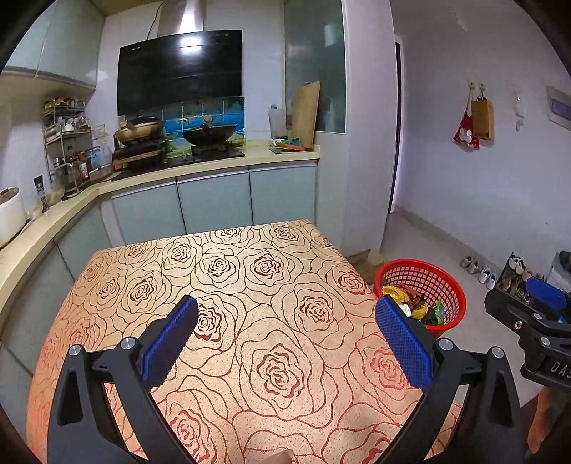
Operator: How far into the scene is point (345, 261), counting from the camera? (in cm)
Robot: 44.5cm
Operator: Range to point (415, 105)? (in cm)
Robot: 166.3cm
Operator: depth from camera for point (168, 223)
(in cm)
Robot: 100.2cm
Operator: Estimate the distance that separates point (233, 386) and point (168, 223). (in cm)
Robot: 97.7cm
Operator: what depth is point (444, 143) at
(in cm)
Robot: 152.2cm
